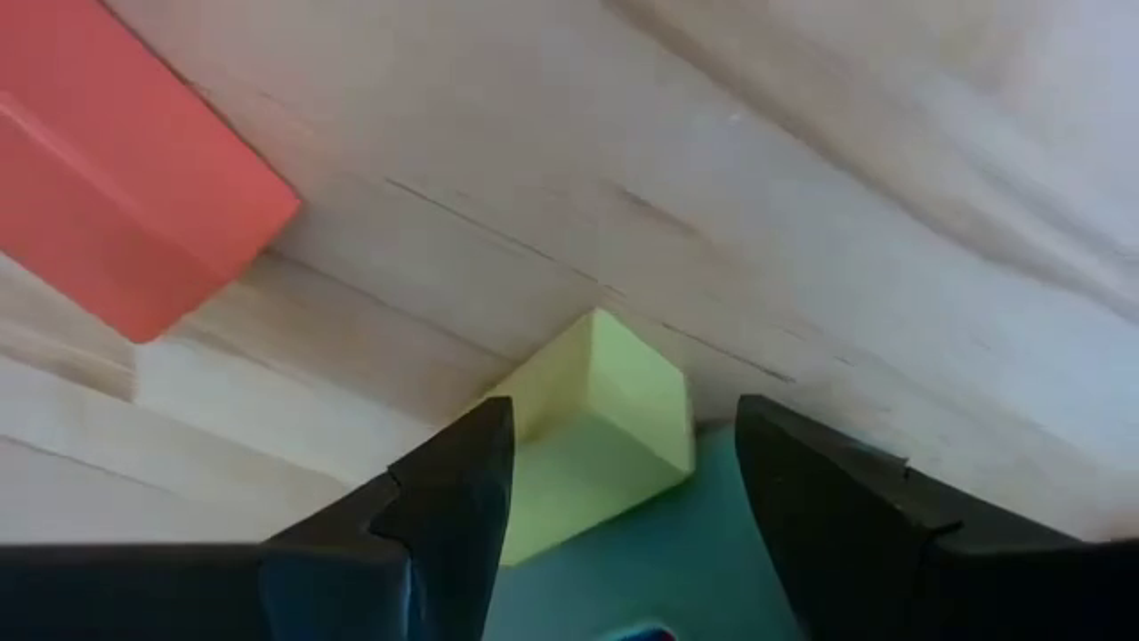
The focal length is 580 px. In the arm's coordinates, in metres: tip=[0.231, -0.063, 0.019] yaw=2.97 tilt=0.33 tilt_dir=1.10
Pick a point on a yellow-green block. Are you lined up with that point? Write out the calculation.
Yellow-green block: at (602, 415)
Spot straight below the gripper: (632, 410)
Gap right in the image ≈ -0.005 m
Gap up in the image ≈ 0.002 m
Image right, in the arm's axes = (cos(yaw), sin(yaw)) = (cos(2.97), sin(2.97)) = (-0.985, 0.171)
Image up, in the arm's axes = (-sin(yaw), cos(yaw)) = (-0.171, -0.985)
Move = gap right × image right + gap up × image up = -0.005 × (-0.985, 0.171) + 0.002 × (-0.171, -0.985) = (0.005, -0.003) m
Goal = tip + move = (0.231, -0.063) + (0.005, -0.003) = (0.236, -0.066) m
Distance to move = √(0.005² + (-0.003)²) = 0.006 m
Lined up (within 0.02 m)? 0.006 < 0.02, so yes
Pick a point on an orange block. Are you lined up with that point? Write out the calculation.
Orange block: at (145, 203)
Spot straight below the gripper: (632, 410)
Gap right in the image ≈ -0.078 m
Gap up in the image ≈ 0.041 m
Image right, in the arm's axes = (cos(yaw), sin(yaw)) = (cos(2.97), sin(2.97)) = (-0.985, 0.171)
Image up, in the arm's axes = (-sin(yaw), cos(yaw)) = (-0.171, -0.985)
Move = gap right × image right + gap up × image up = -0.078 × (-0.985, 0.171) + 0.041 × (-0.171, -0.985) = (0.070, -0.054) m
Goal = tip + move = (0.231, -0.063) + (0.070, -0.054) = (0.301, -0.117) m
Distance to move = √(0.070² + (-0.054)²) = 0.088 m
Lined up (within 0.02 m)? 0.088 ≥ 0.02, so no
